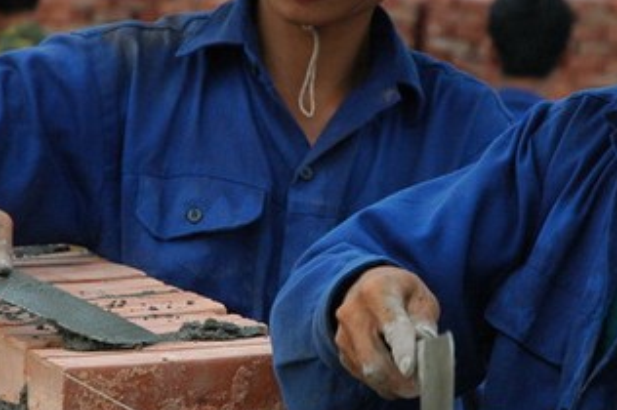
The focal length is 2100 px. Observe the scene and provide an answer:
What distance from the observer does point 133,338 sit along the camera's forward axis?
3101 millimetres

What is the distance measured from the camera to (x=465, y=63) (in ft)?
31.0

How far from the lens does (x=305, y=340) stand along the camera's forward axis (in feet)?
9.04

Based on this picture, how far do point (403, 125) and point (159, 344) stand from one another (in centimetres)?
80

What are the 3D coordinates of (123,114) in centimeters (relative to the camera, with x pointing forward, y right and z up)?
(370, -32, 16)

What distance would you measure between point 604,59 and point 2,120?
20.2 ft

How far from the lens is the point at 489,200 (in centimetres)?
290

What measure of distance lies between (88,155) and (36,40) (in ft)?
11.5

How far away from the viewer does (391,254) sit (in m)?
2.83

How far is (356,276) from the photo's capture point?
271cm

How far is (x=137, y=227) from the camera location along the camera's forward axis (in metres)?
3.68

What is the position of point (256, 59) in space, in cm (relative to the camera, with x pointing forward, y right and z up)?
(368, -9, 25)

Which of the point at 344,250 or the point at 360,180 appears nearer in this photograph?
the point at 344,250

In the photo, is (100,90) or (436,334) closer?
(436,334)

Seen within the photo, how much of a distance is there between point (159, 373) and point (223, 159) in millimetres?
732

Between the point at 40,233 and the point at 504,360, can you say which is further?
the point at 40,233

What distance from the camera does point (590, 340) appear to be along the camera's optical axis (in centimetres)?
275

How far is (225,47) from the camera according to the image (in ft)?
12.2

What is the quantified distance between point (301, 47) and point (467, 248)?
3.05 ft

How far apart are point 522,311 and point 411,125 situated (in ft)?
3.00

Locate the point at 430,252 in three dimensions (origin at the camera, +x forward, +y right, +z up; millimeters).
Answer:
(2846, 166, -65)
